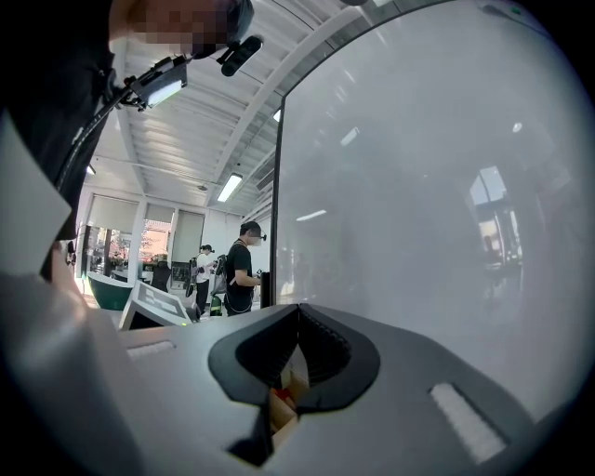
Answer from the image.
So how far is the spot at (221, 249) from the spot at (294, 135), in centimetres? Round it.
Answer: Straight-line distance, the spot at (221, 249) to the spot at (294, 135): 433cm.
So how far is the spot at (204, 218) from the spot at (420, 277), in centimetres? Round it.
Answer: Straight-line distance, the spot at (204, 218) to the spot at (420, 277): 459cm.
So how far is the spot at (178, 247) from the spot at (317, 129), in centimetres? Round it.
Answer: Straight-line distance, the spot at (178, 247) to the spot at (317, 129): 448cm.
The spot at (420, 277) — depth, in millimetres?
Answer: The distance between the lens and the spot at (420, 277) is 98mm.
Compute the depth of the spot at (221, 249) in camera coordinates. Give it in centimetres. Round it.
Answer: Relative to the camera, the spot at (221, 249) sits at a depth of 389cm.
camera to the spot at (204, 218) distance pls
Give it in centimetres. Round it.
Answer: The spot at (204, 218) lies at roughly 365cm from the camera.
